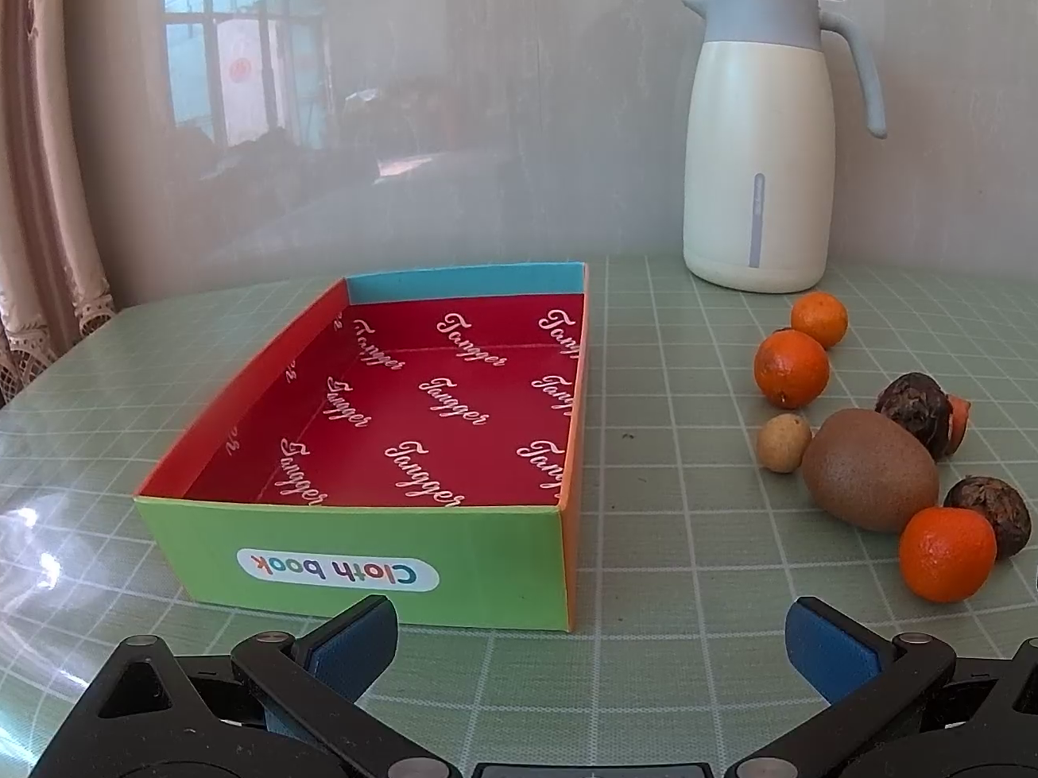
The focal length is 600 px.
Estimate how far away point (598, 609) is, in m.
0.213
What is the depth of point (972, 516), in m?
0.190
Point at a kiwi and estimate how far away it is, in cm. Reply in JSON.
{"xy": [869, 478], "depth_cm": 21.8}
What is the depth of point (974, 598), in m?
0.202
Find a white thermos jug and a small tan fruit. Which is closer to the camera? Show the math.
White thermos jug: pixel (761, 141), depth ≈ 39.9 cm
Small tan fruit: pixel (783, 444), depth ≈ 26.2 cm
Comparison: 26.2 < 39.9
Closer: small tan fruit
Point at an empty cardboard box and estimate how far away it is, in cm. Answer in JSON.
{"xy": [354, 558], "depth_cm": 18.3}
